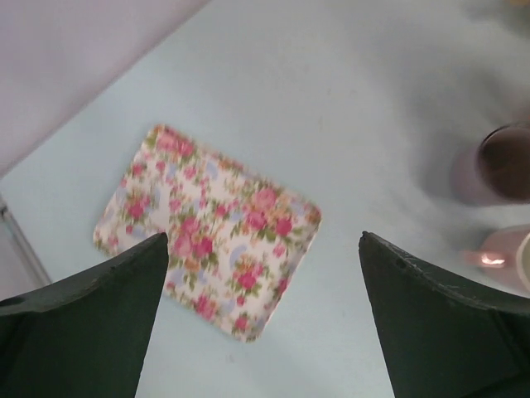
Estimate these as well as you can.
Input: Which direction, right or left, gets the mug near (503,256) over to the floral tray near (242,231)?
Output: Left
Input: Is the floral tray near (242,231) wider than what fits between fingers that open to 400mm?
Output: No
